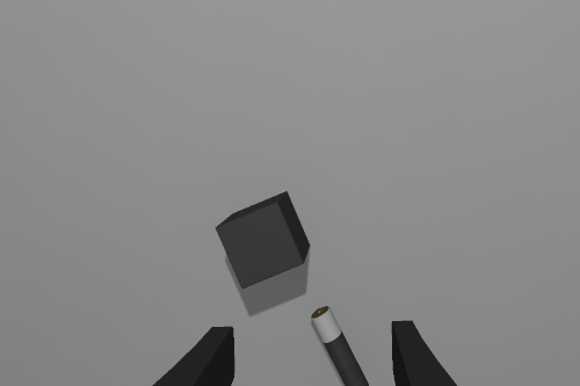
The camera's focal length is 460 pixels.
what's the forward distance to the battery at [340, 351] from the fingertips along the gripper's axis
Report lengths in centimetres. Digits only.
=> 8.9
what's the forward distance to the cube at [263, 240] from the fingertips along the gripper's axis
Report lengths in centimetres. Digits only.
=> 6.9
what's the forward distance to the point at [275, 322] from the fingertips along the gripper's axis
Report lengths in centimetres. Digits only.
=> 10.0
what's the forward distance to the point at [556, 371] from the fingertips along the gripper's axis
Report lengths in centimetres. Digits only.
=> 9.8
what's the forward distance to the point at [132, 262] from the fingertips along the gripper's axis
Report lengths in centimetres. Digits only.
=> 10.1
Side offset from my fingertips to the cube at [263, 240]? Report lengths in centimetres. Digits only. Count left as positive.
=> 2.6
